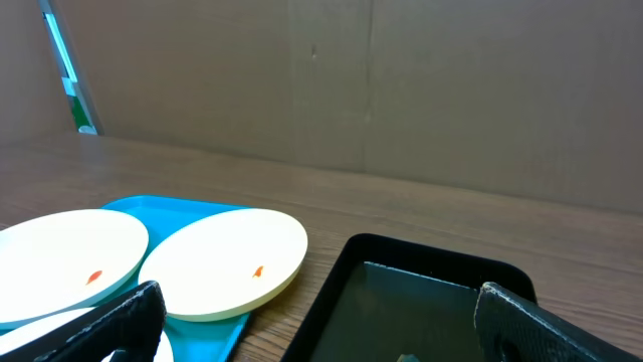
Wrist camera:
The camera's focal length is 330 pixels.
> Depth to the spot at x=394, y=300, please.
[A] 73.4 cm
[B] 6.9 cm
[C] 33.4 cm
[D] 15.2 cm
[C]
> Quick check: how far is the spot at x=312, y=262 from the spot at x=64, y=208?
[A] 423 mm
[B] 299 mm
[A]
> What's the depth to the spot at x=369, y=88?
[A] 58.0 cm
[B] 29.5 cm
[A]
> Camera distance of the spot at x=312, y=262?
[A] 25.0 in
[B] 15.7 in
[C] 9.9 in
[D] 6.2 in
[B]
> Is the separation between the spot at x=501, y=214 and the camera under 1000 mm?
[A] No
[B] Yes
[B]
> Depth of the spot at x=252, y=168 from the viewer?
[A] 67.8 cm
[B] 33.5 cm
[A]
